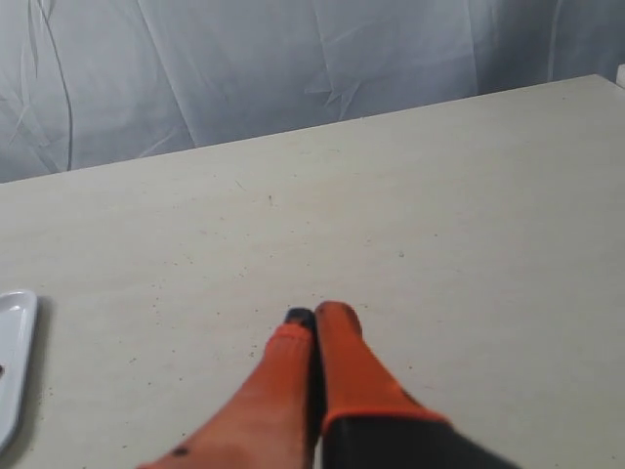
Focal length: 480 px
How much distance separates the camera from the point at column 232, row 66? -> Approximately 0.738 metres.
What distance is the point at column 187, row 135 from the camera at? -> Approximately 0.806 metres.
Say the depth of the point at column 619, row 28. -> Approximately 0.668 metres.
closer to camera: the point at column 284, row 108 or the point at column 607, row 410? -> The point at column 607, row 410.
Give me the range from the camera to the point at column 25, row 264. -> Approximately 0.513 metres.
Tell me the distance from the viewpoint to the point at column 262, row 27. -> Approximately 0.704 metres.
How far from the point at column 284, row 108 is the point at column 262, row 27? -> Approximately 0.126 metres.
